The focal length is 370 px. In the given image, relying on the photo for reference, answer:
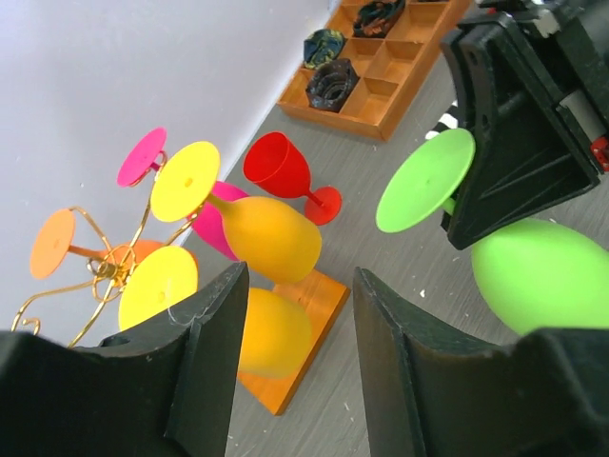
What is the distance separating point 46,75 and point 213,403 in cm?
68.1

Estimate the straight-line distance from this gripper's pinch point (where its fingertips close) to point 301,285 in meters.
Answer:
0.451

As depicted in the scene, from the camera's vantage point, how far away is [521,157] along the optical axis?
0.650 feet

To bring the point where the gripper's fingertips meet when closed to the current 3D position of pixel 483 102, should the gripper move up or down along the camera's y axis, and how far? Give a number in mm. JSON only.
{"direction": "up", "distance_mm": 81}

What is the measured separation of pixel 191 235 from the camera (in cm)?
81.9

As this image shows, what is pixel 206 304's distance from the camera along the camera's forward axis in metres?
0.100

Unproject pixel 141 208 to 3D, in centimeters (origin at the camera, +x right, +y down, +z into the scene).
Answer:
(-33.4, -4.4, 75.9)

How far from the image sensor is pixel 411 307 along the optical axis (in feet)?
0.331

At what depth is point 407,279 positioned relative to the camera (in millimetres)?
530

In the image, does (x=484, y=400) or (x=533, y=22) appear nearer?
(x=484, y=400)

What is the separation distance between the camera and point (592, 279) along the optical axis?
217 mm

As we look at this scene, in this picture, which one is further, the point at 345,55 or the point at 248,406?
the point at 345,55

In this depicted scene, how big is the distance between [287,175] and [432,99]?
0.299m

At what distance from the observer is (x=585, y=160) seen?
0.184 m

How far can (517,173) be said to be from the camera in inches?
7.99

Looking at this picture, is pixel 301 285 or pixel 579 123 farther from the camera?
pixel 301 285

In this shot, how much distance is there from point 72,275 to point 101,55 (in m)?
0.407

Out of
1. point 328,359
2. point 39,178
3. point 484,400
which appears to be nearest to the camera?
point 484,400

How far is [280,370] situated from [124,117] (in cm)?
55.8

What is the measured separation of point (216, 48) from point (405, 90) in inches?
15.33

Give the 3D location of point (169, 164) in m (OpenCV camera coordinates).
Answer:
(-0.119, -0.058, 0.327)

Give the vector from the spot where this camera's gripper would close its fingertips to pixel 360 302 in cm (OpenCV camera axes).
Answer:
(2.1, 0.8, -2.1)

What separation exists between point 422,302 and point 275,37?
2.144 ft

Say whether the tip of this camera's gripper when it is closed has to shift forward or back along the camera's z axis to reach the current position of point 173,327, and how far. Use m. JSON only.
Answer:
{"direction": "back", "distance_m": 0.066}

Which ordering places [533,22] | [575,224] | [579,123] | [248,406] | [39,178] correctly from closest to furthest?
[533,22] < [579,123] < [575,224] < [248,406] < [39,178]

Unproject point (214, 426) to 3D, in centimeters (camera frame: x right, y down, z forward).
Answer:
(-2.4, 5.2, 9.8)

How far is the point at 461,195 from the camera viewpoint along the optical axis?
0.711 ft
